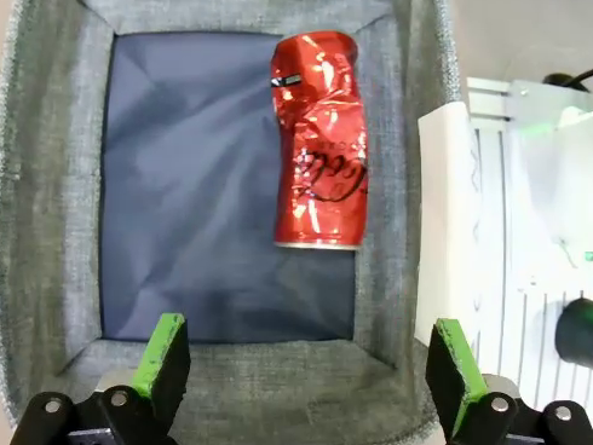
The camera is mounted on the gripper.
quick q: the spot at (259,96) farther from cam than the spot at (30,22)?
Yes
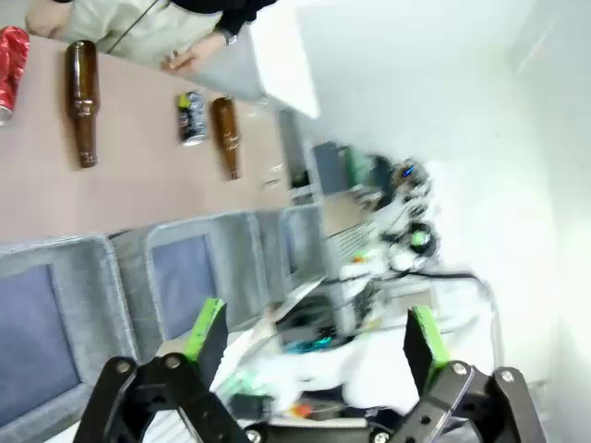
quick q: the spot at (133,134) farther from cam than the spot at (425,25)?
No
